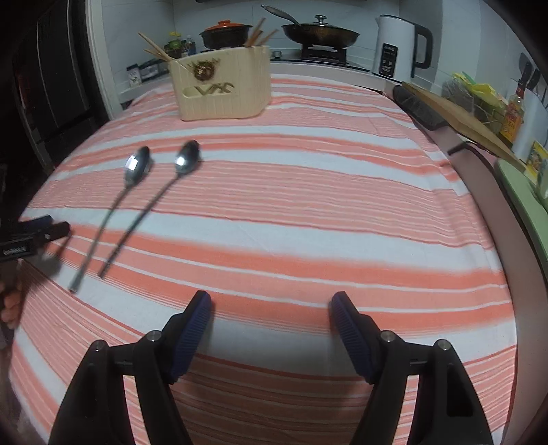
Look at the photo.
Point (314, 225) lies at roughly 0.166 m from the camera.
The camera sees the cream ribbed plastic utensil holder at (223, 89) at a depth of 0.270 m.
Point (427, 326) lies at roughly 0.108 m from the camera.
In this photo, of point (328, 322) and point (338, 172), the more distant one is point (338, 172).
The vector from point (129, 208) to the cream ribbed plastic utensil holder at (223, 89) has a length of 0.234 m.
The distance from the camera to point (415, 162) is 0.220 m.
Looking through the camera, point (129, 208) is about 0.188 m away.
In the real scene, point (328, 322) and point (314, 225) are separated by 0.078 m, point to point.
